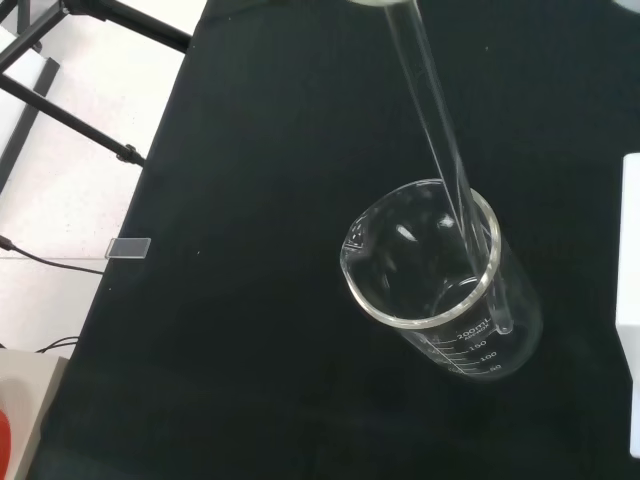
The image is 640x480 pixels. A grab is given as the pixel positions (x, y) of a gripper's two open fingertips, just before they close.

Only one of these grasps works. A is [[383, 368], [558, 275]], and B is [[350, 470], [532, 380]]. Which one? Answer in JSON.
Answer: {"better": "A", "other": "misses"}

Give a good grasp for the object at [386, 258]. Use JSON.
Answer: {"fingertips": [[365, 337], [519, 210]]}

